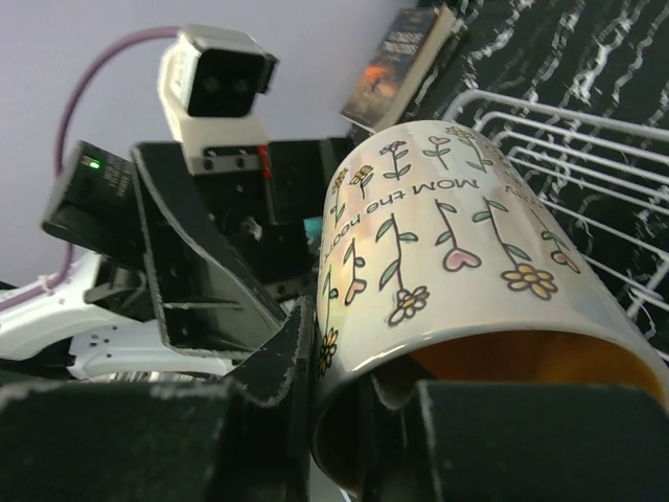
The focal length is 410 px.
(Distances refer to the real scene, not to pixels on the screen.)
Any idea how far pixel (631,191) is from pixel (259,319)? Tell me briefly.
I'd say 37.3cm.
What's the camera depth reading for pixel (226,348)? Tell me briefly.
Its depth is about 18.8cm.
Guess how far pixel (385,69) is from the lens. Tell me briefly.
The depth is 69.7cm.
how far away is pixel (631,191) from the camera in this shot
Tell me briefly.
Maybe 37.1cm.
which is deeper pixel (483,18) or pixel (5,321)
Tell me briefly.
My answer is pixel (483,18).
